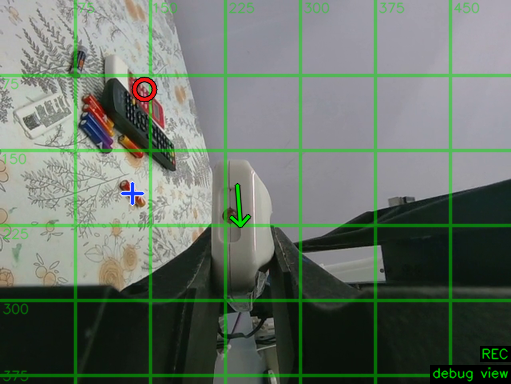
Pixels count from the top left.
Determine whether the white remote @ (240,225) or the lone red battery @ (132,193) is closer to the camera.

white remote

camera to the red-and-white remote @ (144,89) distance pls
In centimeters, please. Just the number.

44.7

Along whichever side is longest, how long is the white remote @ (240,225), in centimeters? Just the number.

4.5

